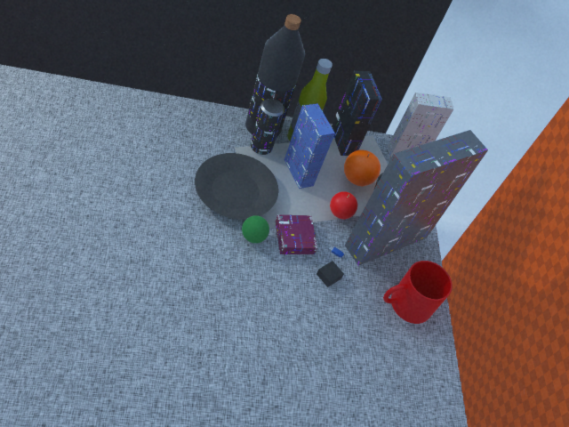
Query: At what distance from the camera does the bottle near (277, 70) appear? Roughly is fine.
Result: The bottle near (277, 70) appears at a camera distance of 134 cm.
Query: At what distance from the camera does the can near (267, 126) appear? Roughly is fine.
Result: The can near (267, 126) appears at a camera distance of 140 cm.
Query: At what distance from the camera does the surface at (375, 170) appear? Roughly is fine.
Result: The surface at (375, 170) appears at a camera distance of 143 cm.
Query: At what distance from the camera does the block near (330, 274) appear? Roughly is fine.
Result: The block near (330, 274) appears at a camera distance of 129 cm.
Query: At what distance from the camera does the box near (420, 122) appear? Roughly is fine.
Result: The box near (420, 122) appears at a camera distance of 147 cm.
